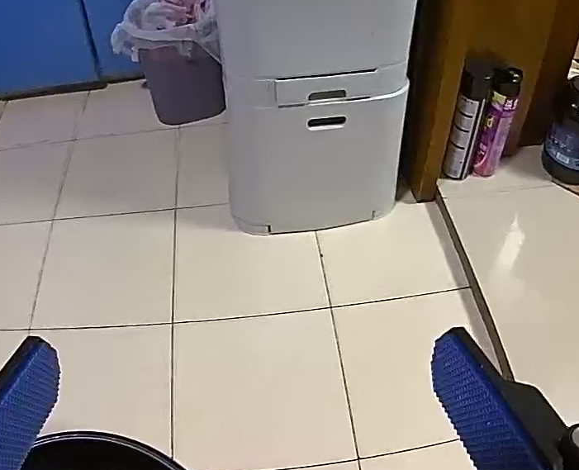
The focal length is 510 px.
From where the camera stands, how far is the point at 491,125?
100.0 cm

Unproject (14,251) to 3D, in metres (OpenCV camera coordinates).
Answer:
(-0.619, 0.046, 1.030)

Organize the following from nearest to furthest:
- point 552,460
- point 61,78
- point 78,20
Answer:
1. point 552,460
2. point 78,20
3. point 61,78

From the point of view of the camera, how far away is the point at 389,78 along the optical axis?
83.0 centimetres

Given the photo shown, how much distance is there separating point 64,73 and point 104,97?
15.6cm

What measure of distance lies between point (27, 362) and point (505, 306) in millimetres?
929

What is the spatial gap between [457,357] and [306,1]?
68.5 cm

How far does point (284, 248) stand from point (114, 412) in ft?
1.54

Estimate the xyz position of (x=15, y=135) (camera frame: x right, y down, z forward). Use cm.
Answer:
(-79.6, -28.3, 130.4)

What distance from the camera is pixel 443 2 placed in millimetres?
773

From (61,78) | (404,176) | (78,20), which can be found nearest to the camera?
(404,176)

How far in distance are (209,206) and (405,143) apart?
1.494 feet

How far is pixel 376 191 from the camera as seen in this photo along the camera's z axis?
103.0 centimetres

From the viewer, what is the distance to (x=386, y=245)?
1.04 m

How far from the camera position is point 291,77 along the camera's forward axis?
2.595ft

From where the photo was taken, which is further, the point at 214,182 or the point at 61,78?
the point at 61,78

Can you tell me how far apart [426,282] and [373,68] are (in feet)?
1.41

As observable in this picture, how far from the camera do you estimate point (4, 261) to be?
3.322 ft

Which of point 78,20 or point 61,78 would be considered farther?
point 61,78

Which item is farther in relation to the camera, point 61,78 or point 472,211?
point 61,78

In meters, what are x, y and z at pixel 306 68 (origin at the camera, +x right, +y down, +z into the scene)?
(0.030, -0.266, 0.783)

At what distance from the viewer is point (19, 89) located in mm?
1395

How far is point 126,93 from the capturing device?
4.659 feet
